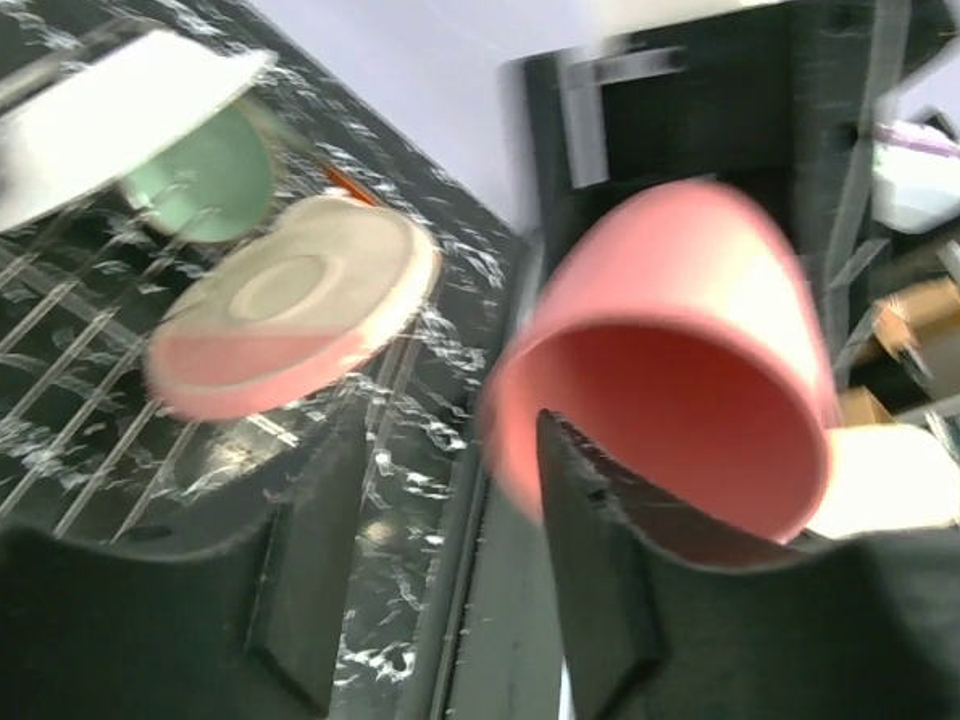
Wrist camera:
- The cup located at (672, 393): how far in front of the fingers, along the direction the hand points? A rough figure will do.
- Approximately 3 cm
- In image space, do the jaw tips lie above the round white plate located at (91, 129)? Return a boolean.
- False
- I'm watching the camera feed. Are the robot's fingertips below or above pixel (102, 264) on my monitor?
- Below
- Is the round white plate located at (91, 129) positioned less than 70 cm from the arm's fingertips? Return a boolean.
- True
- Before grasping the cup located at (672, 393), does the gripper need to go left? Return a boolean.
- False
